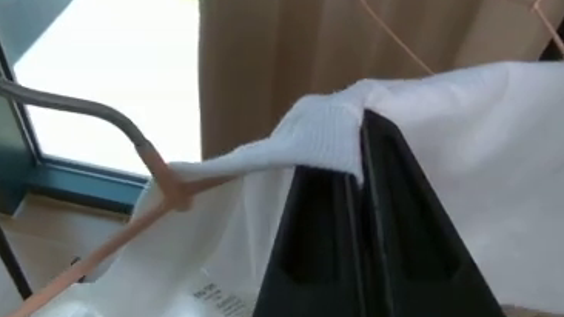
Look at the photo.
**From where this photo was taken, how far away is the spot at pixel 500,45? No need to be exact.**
Approximately 64 centimetres.

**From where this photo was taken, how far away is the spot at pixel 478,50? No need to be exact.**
Approximately 65 centimetres.

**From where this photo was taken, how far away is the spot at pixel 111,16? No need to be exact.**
Approximately 109 centimetres.

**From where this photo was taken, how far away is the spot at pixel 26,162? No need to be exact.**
Approximately 149 centimetres.

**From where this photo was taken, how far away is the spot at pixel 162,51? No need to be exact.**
Approximately 114 centimetres.

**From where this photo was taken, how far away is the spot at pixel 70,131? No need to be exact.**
Approximately 143 centimetres.

